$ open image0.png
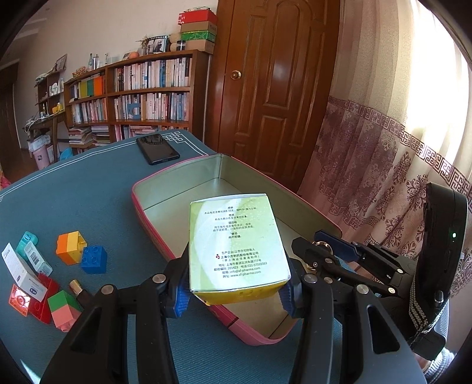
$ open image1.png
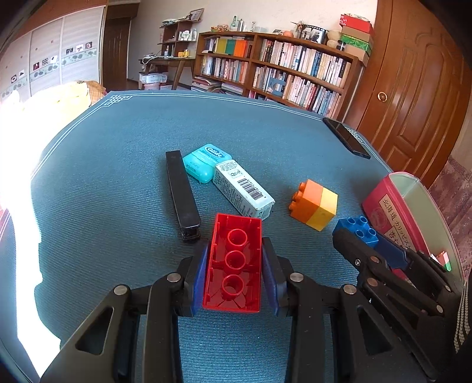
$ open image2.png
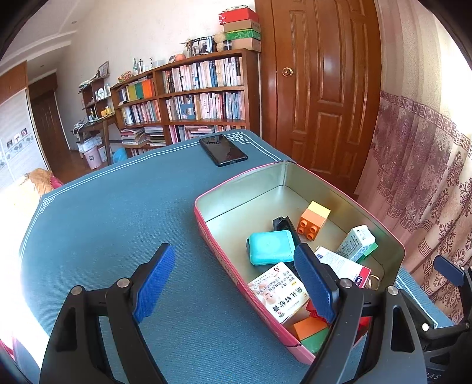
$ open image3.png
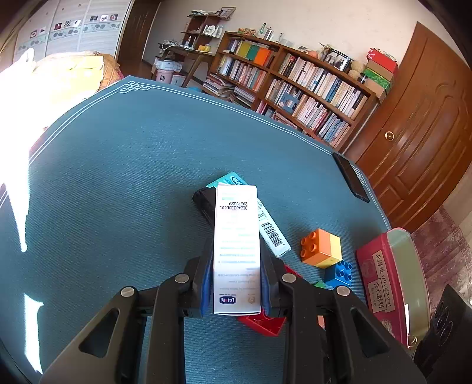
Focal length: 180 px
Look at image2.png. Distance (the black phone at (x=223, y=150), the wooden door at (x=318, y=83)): 99 cm
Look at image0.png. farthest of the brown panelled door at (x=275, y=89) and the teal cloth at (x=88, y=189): the brown panelled door
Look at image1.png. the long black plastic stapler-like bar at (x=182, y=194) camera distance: 14 cm
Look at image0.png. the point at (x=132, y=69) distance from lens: 96 cm
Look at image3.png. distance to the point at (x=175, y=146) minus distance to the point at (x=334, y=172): -16 cm
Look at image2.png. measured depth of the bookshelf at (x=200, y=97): 120 cm
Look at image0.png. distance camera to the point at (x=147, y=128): 122 cm
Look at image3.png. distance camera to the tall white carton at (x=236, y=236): 10 cm
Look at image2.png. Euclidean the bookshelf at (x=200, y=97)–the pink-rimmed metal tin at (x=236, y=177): 121 cm
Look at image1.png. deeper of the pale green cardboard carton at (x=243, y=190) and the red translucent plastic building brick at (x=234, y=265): the pale green cardboard carton
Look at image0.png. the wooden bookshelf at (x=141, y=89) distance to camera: 103 cm
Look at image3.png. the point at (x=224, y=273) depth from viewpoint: 9 cm
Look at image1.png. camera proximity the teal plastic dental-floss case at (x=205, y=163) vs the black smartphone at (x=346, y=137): the teal plastic dental-floss case
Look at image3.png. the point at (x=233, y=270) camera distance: 9 cm
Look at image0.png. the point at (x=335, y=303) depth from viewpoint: 6 cm
